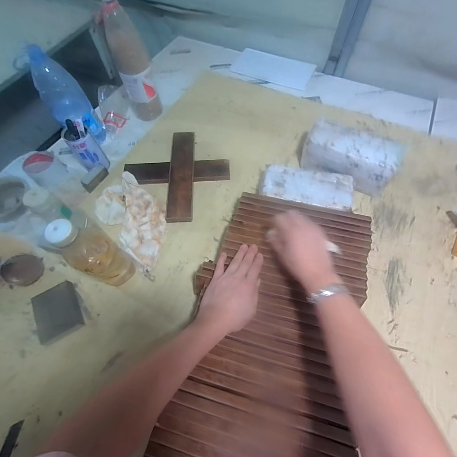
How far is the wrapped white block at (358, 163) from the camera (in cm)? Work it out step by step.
Endpoints: (305, 139), (396, 172)
Physical size ≈ 24.4 cm
Apparent size = √((396 − 305)² + (172 − 139)²) = 97 px
Focal length ≈ 240 px
Distance = focal length × physical size / apparent size = 240 × 24.4 / 97 = 60.4 cm
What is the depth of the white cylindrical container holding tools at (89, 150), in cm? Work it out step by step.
Endpoints: (63, 131), (108, 169)
Physical size ≈ 15.2 cm
Apparent size = √((108 − 63)² + (169 − 131)²) = 59 px
Distance = focal length × physical size / apparent size = 240 × 15.2 / 59 = 61.8 cm
